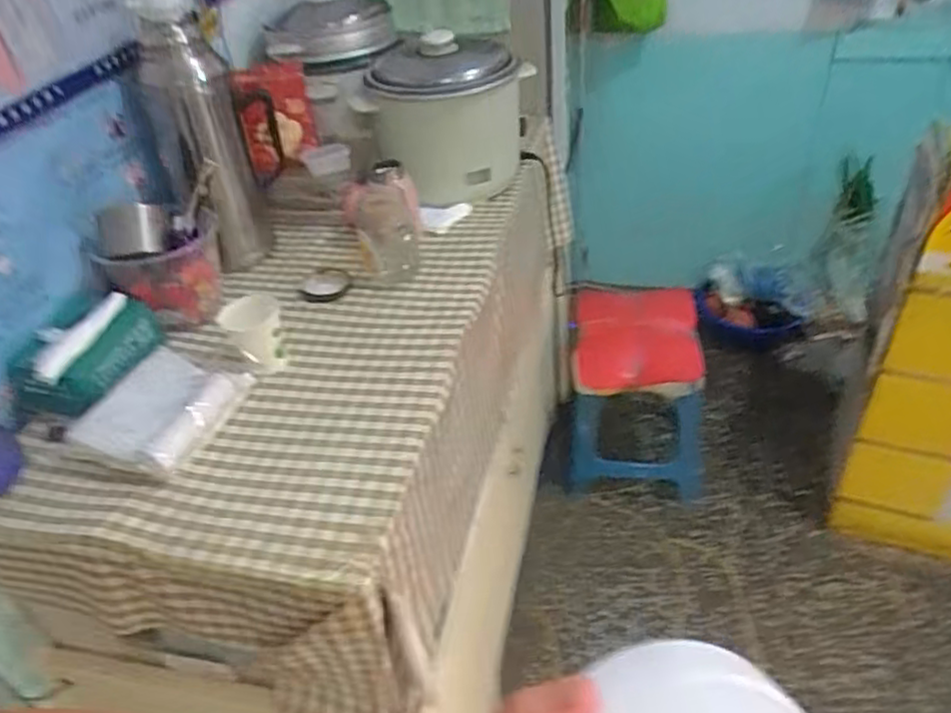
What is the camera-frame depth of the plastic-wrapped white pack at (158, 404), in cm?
81.5
